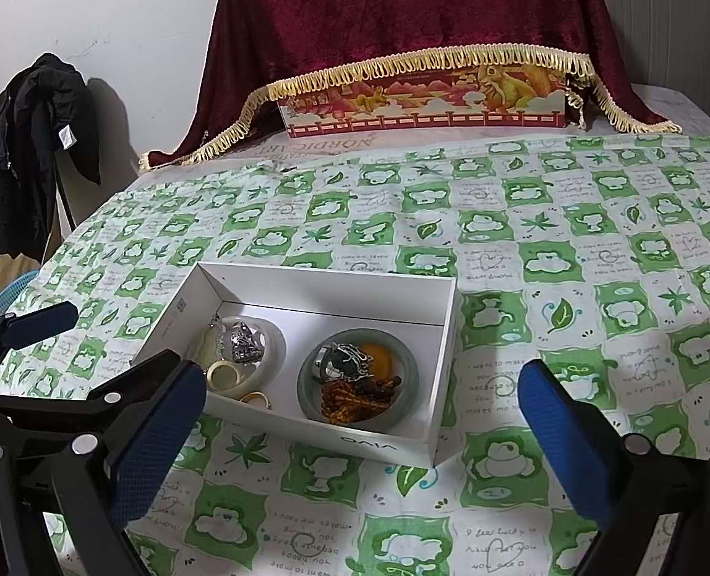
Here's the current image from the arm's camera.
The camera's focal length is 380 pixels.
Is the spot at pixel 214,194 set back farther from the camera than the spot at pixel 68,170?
No.

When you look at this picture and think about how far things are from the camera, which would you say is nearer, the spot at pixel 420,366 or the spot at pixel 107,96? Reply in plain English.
The spot at pixel 420,366 sits closer.

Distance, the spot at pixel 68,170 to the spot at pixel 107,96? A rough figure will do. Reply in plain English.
~25 centimetres

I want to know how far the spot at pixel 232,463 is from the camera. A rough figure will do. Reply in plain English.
Depth: 20 centimetres.

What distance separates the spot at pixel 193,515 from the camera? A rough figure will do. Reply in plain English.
The spot at pixel 193,515 sits about 18 centimetres away.

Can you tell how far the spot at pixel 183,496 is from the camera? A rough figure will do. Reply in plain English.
Approximately 18 centimetres.

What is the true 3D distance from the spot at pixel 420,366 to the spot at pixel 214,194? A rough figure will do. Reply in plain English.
About 34 centimetres.

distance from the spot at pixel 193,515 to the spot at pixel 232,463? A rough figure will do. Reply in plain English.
Estimated: 4 centimetres.

